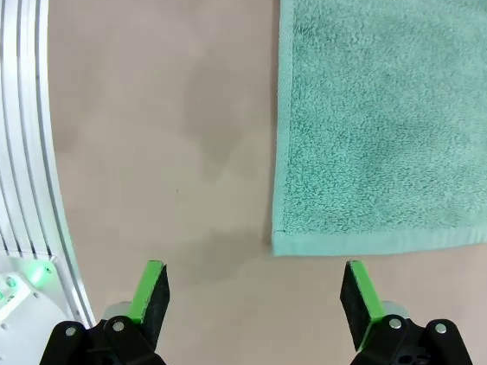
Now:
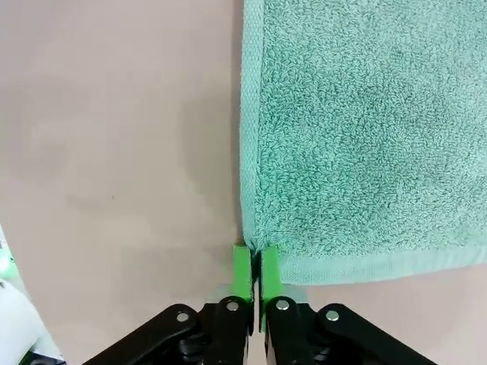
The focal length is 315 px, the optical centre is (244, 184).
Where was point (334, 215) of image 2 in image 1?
[347, 198]
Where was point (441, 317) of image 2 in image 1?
[444, 295]
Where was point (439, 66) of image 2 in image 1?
[418, 82]
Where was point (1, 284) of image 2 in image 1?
[35, 294]
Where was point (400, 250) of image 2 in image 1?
[401, 229]
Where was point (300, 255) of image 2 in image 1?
[323, 233]
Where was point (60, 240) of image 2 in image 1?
[125, 228]
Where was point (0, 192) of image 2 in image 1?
[72, 188]
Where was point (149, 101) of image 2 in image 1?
[211, 114]
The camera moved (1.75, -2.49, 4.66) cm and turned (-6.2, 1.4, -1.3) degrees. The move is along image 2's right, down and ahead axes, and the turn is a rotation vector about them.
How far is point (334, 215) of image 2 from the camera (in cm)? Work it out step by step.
In image 1: (347, 198)
Lens distortion: small
Corrected for the turn = (347, 198) rotated by (6.2, -1.4, 1.3) degrees = (339, 166)
Parallax in y = 166 - 215 = -49 px
Pixels from centre = 166 - 184 = -18 px
Depth = (focal length * move down - pixels from centre * move ahead) / parallax = (315 * (-2.49) - (-18) * 4.66) / (-49) = (-784.35 - (-83.88)) / (-49) = -700.47 / (-49) = 14.3 cm
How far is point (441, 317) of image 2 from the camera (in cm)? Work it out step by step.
In image 1: (444, 295)
Lens distortion: too large to triangulate
Depth by eye: about 18.9 cm
